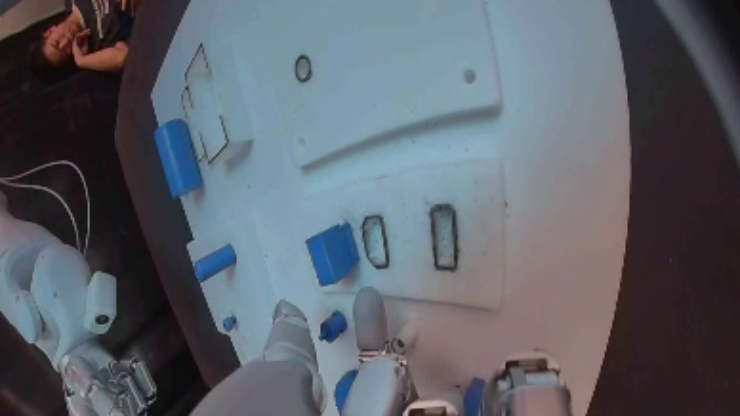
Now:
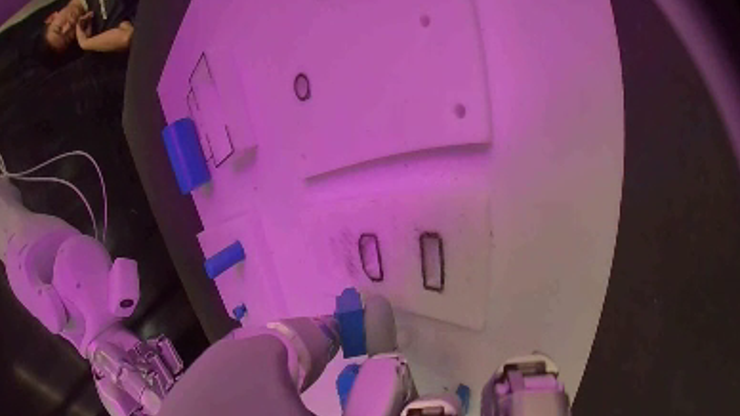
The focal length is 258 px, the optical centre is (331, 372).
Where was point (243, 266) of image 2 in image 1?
[233, 270]
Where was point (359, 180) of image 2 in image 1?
[362, 161]
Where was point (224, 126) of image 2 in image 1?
[219, 117]
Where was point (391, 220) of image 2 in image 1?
[399, 197]
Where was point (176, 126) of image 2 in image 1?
[169, 128]
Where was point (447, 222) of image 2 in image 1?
[460, 191]
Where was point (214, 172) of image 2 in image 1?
[206, 173]
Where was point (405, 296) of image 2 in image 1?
[414, 281]
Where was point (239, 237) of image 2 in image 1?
[230, 240]
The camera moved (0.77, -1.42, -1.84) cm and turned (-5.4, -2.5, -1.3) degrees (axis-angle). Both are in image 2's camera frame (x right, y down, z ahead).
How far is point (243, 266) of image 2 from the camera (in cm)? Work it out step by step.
Same point in image 1: (233, 270)
Lens distortion: too large to triangulate
Depth by eye: about 24.0 cm
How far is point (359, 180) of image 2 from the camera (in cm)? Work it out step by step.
Same point in image 1: (362, 161)
Lens distortion: too large to triangulate
Depth by eye: about 12.5 cm
